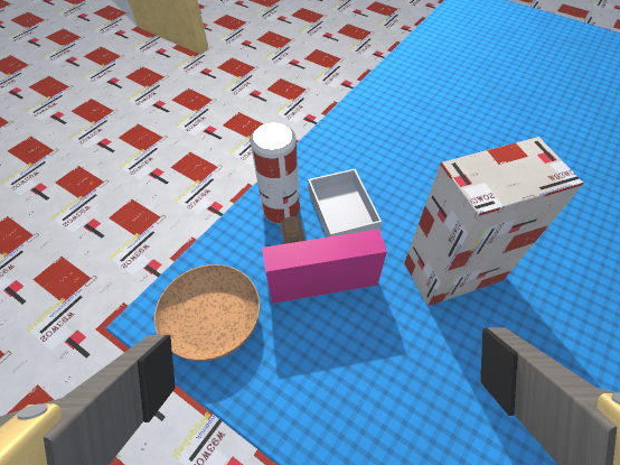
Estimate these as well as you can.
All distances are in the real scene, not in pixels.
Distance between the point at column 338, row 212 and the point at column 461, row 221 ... 22.7 cm
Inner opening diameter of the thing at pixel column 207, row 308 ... 11.5 cm
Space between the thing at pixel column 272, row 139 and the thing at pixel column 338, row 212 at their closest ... 2.1 cm
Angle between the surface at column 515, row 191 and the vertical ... 90 degrees
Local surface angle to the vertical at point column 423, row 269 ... 0 degrees
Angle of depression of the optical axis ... 54 degrees
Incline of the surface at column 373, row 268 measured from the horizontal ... 90 degrees
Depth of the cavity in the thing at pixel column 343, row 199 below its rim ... 2.3 cm
